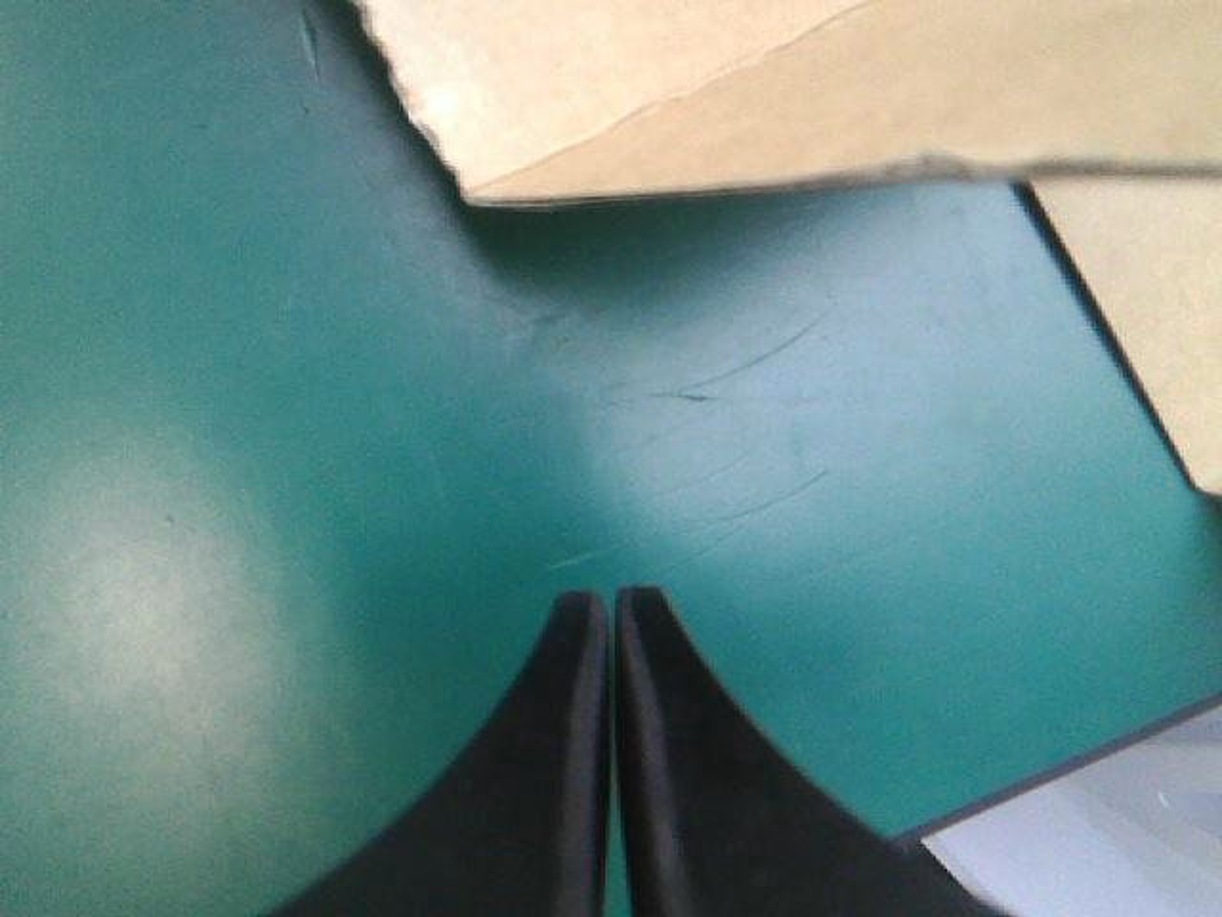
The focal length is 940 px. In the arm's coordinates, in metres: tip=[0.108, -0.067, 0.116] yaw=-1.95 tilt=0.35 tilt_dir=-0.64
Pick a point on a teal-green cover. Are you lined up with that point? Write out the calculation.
Teal-green cover: pixel (230, 383)
Spot straight below the gripper: (588, 586)
Gap right in the picture ≈ -0.060 m
Gap up in the picture ≈ 0.036 m
Picture right, in the arm's axes = (cos(yaw), sin(yaw)) = (cos(-1.95), sin(-1.95)) = (-0.370, -0.929)
Picture up, in the arm's axes = (-sin(yaw), cos(yaw)) = (0.929, -0.370)
Move = gap right × picture right + gap up × picture up = -0.060 × (-0.370, -0.929) + 0.036 × (0.929, -0.370) = (0.056, 0.042) m
Goal = tip + move = (0.108, -0.067) + (0.056, 0.042) = (0.164, -0.025) m
Distance to move = √(0.056² + 0.042²) = 0.070 m
Lined up (within 0.02 m)? 0.070 ≥ 0.02, so no
